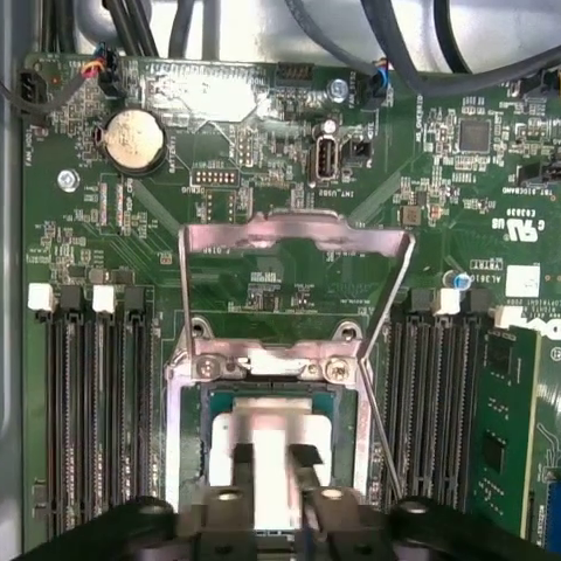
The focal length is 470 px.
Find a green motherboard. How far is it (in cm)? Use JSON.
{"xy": [493, 357], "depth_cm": 16.3}
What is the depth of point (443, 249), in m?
0.174
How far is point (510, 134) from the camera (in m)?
0.172
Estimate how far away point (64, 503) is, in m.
0.172
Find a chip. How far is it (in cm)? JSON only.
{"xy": [475, 131], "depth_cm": 17.1}
